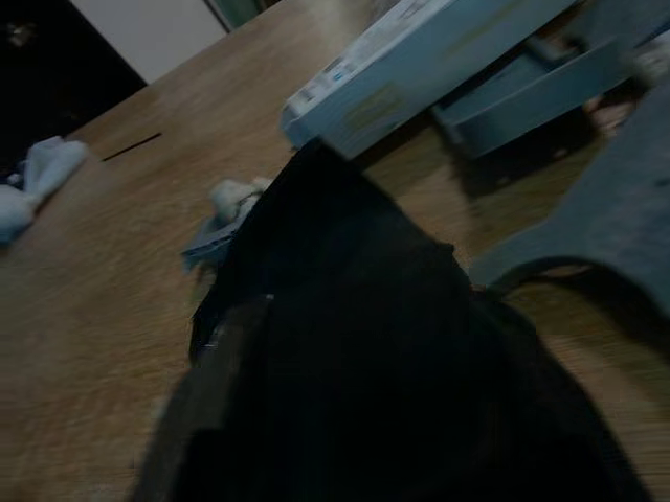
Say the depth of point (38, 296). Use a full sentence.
The z-distance from the camera to point (38, 296) is 29.2 cm.
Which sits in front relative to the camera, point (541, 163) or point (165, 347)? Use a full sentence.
Of point (541, 163) and point (165, 347), the lower depth value goes to point (541, 163).
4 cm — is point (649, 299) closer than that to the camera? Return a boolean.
false
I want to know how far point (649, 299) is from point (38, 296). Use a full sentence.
The real-world distance between point (649, 299) and point (38, 296) is approximately 33.8 cm.
